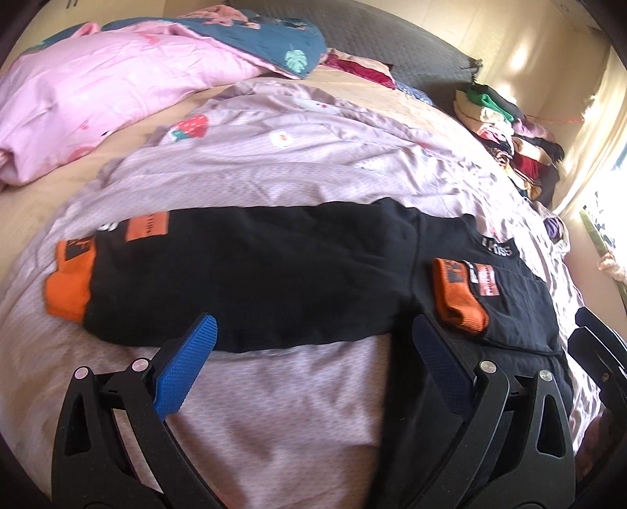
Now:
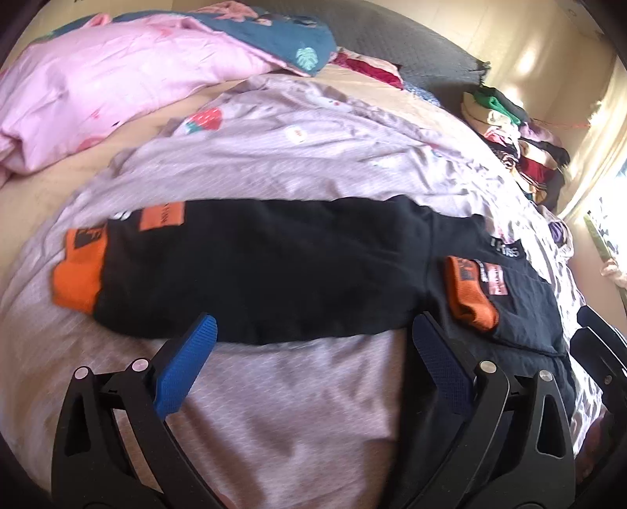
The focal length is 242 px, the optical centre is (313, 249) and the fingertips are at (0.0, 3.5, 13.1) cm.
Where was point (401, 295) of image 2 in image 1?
[383, 301]
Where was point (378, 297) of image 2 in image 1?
[359, 303]
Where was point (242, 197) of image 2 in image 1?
[225, 205]
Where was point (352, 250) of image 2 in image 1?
[334, 256]
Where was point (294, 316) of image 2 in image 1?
[274, 324]
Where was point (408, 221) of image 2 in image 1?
[393, 223]
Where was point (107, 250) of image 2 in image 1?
[96, 261]
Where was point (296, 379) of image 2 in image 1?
[276, 386]
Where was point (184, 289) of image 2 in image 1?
[168, 299]
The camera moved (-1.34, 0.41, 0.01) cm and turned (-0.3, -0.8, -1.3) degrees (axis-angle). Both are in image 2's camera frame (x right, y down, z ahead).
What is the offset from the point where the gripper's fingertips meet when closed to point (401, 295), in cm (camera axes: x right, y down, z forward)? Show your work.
Same point in image 1: (383, 301)
Lens distortion: too large to triangulate
Depth by eye ~ 18.4 cm
Right of the camera ~ 7.1 cm
Down from the camera ~ 3.7 cm
From the fingertips = (right, down, depth) - fingertips = (7.1, 3.7, 18.4) - (0.0, 3.5, 13.1) = (7.1, 0.2, 5.3) cm
Would the fingertips close on that exact spot? no
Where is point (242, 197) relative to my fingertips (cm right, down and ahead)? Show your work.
Same point in image 1: (225, 205)
Lens distortion: too large to triangulate
Depth by eye ~ 22.4 cm
Right of the camera ~ -6.8 cm
Down from the camera ~ -5.1 cm
From the fingertips = (right, down, depth) - fingertips = (-6.8, -5.1, 22.4) - (0.0, 3.5, 13.1) = (-6.8, -8.6, 9.3) cm
Would the fingertips close on that exact spot? no
